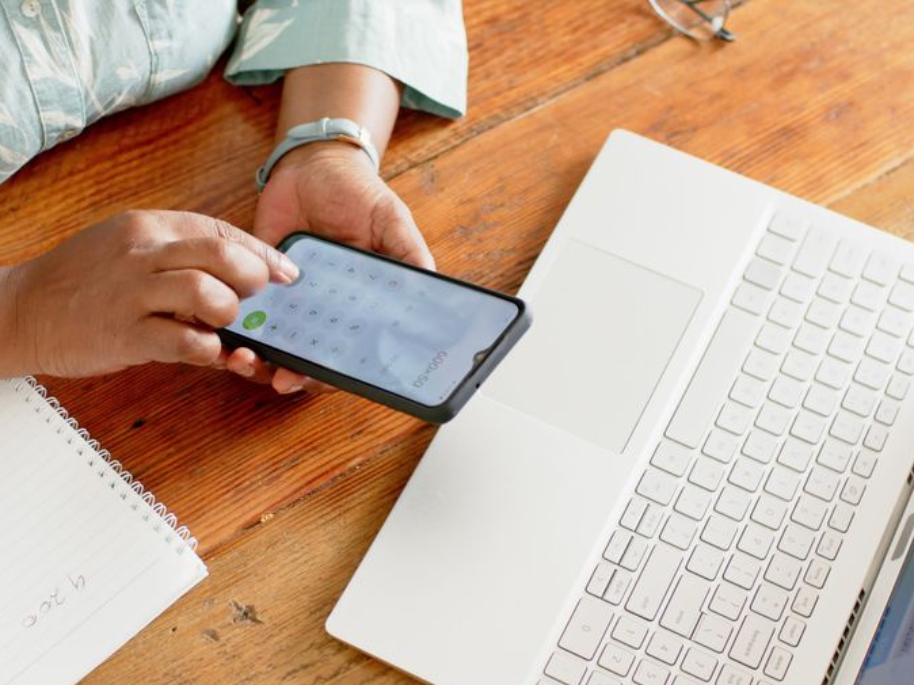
I'm wondering whether the smartphone seen at [380, 328] is less wide than 5 cm. Write 1 for yes and 0 for no.
0

The smartphone seen at [380, 328], the laptop key seen at [711, 379]: bigger?
The smartphone.

Work out how long the watch seen at [319, 134] is. Report lengths in centimetres.
7.7 cm.

Figure out the length of the phone case seen at [383, 392]. Report lengths in centimetres.
16.5 cm.

What does the phone case seen at [383, 392] measure across (centimetres)?
8.4 cm.

